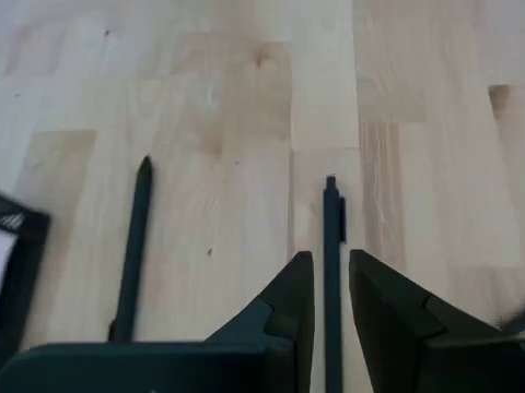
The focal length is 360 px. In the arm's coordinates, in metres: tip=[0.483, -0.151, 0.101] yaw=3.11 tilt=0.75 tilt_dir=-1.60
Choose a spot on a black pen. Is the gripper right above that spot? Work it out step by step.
Black pen: pixel (331, 236)
Spot straight below the gripper: (314, 301)
Offset right in the image ≈ 0.012 m
Offset up in the image ≈ 0.037 m
Image right, in the arm's axes = (cos(yaw), sin(yaw)) = (cos(3.11), sin(3.11)) = (-1.000, 0.032)
Image up, in the arm's axes = (-sin(yaw), cos(yaw)) = (-0.032, -1.000)
Move = offset right × image right + offset up × image up = 0.012 × (-1.000, 0.032) + 0.037 × (-0.032, -1.000) = (-0.013, -0.037) m
New position = tip + move = (0.483, -0.151) + (-0.013, -0.037) = (0.470, -0.188) m
Length of the move = √((-0.013)² + (-0.037)²) = 0.039 m
Lined up (within 0.02 m)? 0.039 ≥ 0.02, so no
